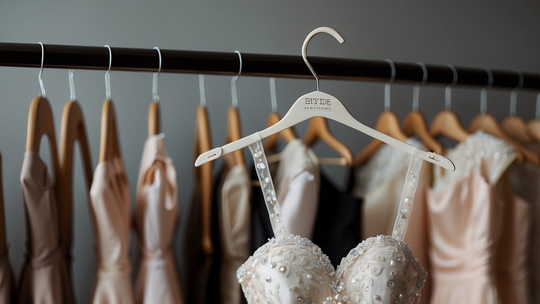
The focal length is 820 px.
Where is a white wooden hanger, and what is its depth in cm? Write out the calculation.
Position in the image: (321, 109)
Opposite edges: (202, 152), (452, 162)
Size in the image = sqrt((452 - 202)^2 + (162 - 152)^2) = 250 px
Physical size ≈ 42.0 cm
Depth = focal length * physical size / size in the image = 820 * 42.0 / 250 = 137.8 cm
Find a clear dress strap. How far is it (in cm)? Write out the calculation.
Position in the image: (267, 189)
Opposite edges: (256, 142), (280, 236)
Size in the image = sqrt((280 - 256)^2 + (236 - 142)^2) = 97 px
Physical size ≈ 16.4 cm
Depth = focal length * physical size / size in the image = 820 * 16.4 / 97 = 138.6 cm
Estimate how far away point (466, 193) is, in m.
1.72
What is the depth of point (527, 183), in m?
1.87
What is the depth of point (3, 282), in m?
1.46
